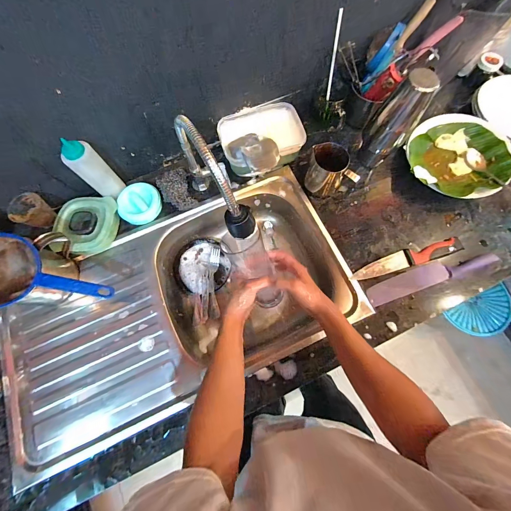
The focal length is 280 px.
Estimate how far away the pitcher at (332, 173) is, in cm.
64.9
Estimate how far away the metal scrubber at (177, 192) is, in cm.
68.2
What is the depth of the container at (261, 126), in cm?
69.9
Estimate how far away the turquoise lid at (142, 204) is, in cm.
67.6
